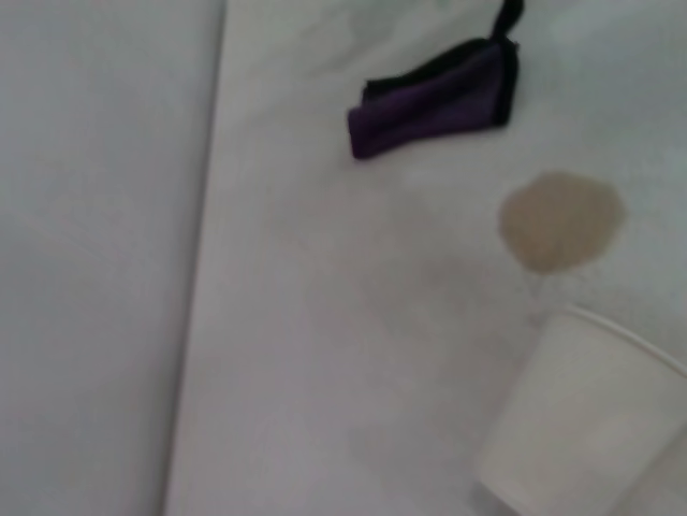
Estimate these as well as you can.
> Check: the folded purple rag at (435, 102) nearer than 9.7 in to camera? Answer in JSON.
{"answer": false}
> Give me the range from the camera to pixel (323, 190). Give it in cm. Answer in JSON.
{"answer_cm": 50}
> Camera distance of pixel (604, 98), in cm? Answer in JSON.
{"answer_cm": 40}
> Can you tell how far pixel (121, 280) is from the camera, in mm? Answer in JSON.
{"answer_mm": 501}
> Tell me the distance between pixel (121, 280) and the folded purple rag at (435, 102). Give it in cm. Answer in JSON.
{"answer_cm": 27}
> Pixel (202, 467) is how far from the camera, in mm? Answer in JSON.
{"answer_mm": 479}
